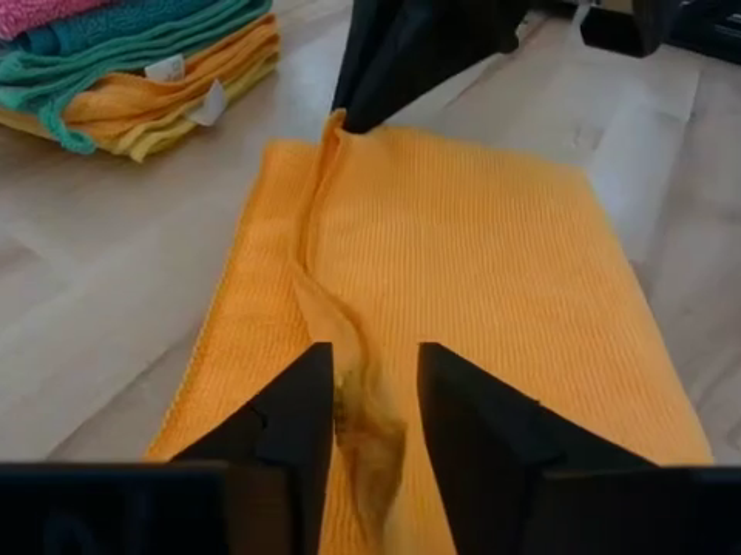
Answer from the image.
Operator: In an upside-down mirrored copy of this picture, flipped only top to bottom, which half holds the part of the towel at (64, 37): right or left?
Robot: left
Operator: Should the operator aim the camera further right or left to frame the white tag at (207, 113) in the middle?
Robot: left
